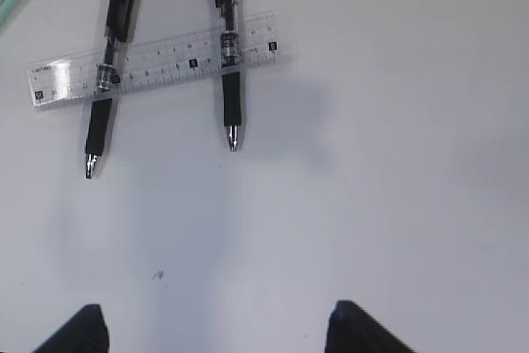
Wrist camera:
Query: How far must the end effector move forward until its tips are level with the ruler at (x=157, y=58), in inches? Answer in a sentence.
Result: Looking down the gripper's axis, the fingertips are behind the ruler at (x=157, y=58) by 8.6 inches.
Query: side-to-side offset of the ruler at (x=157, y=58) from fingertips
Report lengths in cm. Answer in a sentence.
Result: To line the gripper up with the ruler at (x=157, y=58), it needs to move 3.1 centimeters left.
